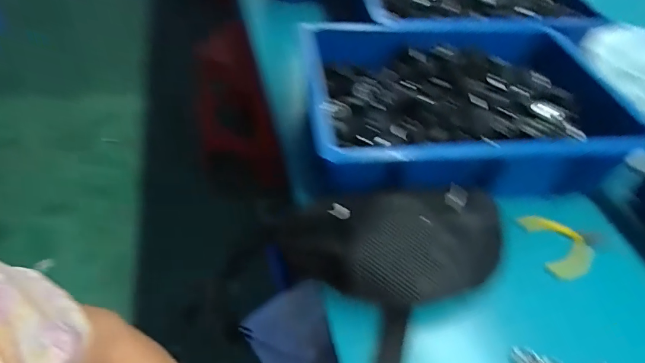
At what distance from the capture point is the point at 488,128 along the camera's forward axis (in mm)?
570

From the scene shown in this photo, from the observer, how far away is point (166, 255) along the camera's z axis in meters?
1.703

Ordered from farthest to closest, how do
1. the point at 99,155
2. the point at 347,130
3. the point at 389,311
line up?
the point at 99,155, the point at 347,130, the point at 389,311

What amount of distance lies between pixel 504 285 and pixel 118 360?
0.383 m

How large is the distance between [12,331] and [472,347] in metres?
0.390

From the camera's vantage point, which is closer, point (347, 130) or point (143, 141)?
point (347, 130)

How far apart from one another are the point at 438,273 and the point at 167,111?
1.339 meters

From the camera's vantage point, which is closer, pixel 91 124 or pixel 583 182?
pixel 583 182

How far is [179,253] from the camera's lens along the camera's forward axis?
1.731 meters

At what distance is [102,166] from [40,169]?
0.825ft

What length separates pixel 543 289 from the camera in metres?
0.447

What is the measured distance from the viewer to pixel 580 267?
1.576 feet

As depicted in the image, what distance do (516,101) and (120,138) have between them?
1.470 m

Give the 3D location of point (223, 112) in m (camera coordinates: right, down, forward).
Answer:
(-0.363, -0.252, 1.427)

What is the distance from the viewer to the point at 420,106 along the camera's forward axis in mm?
553

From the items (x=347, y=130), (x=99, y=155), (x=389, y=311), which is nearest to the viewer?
(x=389, y=311)

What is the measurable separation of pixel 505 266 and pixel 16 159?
1.850 meters

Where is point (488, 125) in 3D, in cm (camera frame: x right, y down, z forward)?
(24.4, -8.2, 57.0)

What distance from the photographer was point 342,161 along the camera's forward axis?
1.414 ft

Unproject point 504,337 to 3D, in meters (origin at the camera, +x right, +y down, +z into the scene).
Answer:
(0.192, 0.165, 0.410)

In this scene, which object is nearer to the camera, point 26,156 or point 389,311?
point 389,311

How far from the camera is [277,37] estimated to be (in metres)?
1.070

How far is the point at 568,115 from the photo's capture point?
56.9cm
